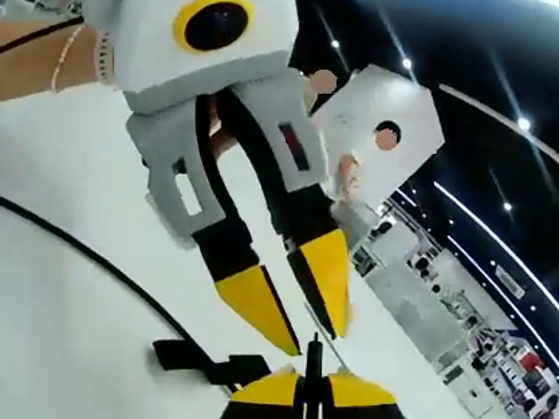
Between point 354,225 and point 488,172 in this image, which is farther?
point 488,172

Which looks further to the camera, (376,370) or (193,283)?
(376,370)

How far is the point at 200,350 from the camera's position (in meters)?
0.172

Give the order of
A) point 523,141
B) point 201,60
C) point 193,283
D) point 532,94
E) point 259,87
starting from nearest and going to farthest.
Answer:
point 201,60
point 259,87
point 193,283
point 532,94
point 523,141

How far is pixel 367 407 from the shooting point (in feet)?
0.230

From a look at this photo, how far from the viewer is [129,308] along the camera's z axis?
0.177 metres

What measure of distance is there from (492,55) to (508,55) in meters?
0.211

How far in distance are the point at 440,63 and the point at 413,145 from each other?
1126 millimetres

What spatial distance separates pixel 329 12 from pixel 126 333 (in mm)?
4640

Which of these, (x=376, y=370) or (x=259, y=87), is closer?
(x=259, y=87)

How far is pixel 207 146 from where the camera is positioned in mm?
134

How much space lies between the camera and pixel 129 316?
171mm

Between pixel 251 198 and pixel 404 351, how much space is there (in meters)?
0.569

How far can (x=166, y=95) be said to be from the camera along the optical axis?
0.107 metres

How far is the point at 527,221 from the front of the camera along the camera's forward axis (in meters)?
2.993

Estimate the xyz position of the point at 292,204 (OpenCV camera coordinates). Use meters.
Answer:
(0.006, -0.002, 0.118)

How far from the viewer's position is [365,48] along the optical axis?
361.6 centimetres

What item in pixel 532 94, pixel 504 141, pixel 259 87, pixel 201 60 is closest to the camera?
pixel 201 60

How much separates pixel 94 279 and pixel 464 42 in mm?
3277

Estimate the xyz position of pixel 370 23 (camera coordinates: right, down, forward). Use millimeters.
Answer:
(1120, -2545, 3042)

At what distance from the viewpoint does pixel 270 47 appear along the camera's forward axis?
105 millimetres

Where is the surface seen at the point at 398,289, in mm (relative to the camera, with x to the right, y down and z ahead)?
(476, 319, 1025)

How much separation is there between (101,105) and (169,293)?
0.392 m
